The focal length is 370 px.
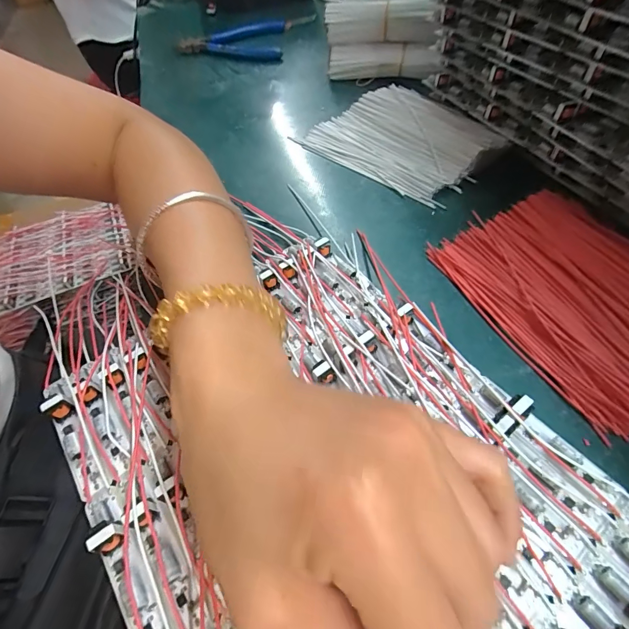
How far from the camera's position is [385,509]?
75 millimetres

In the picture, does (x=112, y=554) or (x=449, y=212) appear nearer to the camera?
(x=112, y=554)

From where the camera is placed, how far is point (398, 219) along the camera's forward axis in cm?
28.1

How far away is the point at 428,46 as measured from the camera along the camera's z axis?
34.9 centimetres

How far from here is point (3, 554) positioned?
241 mm

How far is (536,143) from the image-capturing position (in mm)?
290

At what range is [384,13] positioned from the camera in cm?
36.9

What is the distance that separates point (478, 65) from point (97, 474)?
0.393 meters

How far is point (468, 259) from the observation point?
0.240m

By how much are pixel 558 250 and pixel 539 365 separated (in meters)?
0.080

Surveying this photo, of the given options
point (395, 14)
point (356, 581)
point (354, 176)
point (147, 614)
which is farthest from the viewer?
point (395, 14)

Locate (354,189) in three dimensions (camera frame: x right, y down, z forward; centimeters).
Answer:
(3.3, -10.4, 30.6)

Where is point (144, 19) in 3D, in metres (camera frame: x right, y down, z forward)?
(-0.430, -0.749, 0.930)

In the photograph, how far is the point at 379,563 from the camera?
0.244 feet

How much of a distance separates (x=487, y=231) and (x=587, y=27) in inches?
4.68

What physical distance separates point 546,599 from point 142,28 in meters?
1.300

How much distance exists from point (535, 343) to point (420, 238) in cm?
10.2

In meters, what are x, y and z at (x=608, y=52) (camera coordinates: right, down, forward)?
(0.167, -0.149, 0.209)

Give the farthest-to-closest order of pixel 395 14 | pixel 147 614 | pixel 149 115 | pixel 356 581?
pixel 395 14 → pixel 149 115 → pixel 147 614 → pixel 356 581

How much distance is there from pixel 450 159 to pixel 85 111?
25.6cm

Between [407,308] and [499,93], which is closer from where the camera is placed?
[407,308]

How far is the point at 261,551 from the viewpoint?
9.0cm
